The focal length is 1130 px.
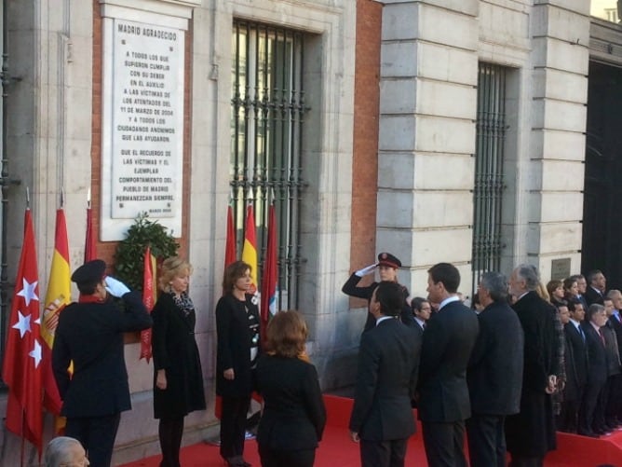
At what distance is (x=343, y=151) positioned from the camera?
484 inches

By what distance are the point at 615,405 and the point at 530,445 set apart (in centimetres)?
392

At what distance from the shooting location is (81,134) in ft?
29.9

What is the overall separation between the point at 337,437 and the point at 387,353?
3.57 metres

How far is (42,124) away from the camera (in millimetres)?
8797

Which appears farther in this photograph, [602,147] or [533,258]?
[602,147]

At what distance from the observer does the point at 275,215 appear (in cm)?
1173

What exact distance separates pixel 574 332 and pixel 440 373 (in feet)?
12.4

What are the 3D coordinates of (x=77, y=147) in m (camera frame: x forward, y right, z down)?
(9.09, -1.88, -0.69)

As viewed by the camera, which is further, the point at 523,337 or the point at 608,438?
the point at 608,438

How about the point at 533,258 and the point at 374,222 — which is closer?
the point at 374,222

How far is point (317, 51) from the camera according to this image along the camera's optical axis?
474 inches

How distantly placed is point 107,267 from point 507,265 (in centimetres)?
747

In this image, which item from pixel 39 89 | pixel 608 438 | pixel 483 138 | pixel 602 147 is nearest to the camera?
pixel 39 89

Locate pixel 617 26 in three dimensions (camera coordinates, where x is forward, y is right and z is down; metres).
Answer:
(18.52, 5.04, -3.39)

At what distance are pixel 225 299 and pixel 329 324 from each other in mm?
2873

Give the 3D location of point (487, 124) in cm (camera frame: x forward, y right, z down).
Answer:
(1513, 237, -146)

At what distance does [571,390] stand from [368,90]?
4.00m

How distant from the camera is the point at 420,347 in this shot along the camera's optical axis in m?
7.86

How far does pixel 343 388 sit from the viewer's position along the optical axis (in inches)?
490

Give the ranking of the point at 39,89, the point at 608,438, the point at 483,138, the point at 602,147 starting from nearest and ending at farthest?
the point at 39,89 < the point at 608,438 < the point at 483,138 < the point at 602,147

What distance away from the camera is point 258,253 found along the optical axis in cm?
1176

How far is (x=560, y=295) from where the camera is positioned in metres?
12.2
